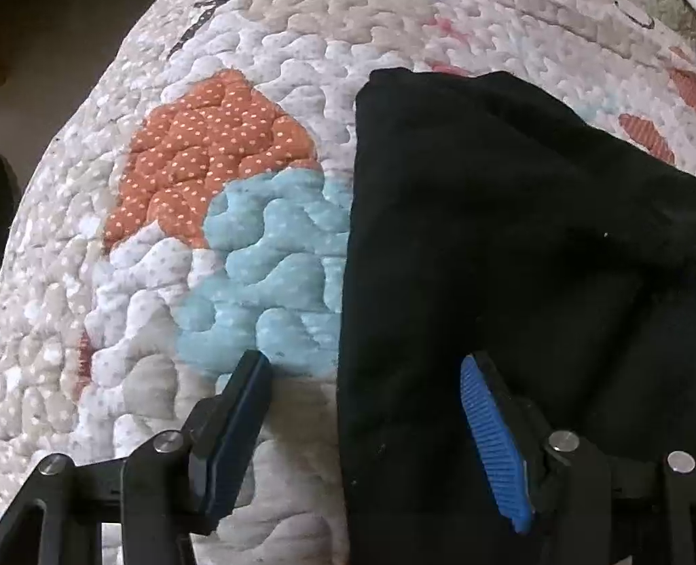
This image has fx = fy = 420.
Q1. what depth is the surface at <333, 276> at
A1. 14.3 cm

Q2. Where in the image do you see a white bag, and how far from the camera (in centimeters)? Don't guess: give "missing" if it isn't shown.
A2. missing

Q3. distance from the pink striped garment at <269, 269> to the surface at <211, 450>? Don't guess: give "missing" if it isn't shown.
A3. missing

